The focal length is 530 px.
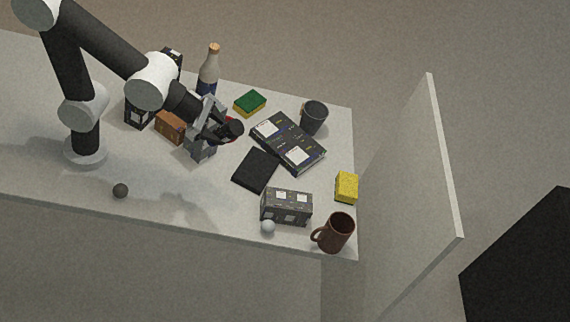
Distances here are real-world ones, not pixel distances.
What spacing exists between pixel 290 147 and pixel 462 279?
54.12 inches

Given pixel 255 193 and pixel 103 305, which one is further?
pixel 103 305

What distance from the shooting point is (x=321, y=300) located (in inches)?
90.74

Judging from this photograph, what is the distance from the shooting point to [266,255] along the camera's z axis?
2376 millimetres

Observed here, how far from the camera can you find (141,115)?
4.846 feet

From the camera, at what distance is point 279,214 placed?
1.418 meters

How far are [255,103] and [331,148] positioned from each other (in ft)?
0.905

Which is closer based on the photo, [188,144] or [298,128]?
[188,144]

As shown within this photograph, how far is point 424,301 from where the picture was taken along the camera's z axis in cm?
244.6

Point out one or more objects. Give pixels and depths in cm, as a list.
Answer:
- mug (332, 238): 138.1 cm
- sponge (346, 187): 154.4 cm
- book (288, 143): 160.3 cm

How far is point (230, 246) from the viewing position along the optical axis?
2.358 meters

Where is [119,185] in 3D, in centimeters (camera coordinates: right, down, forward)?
(-42.3, 6.2, 134.8)

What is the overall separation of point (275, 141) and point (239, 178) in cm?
18.1

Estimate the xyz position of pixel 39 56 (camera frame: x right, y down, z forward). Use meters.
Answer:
(-0.752, -0.319, 1.602)

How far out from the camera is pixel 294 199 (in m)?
1.424

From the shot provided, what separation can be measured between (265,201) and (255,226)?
78 mm

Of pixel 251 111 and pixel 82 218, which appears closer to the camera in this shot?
pixel 251 111

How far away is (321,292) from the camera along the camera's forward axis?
231.9 centimetres
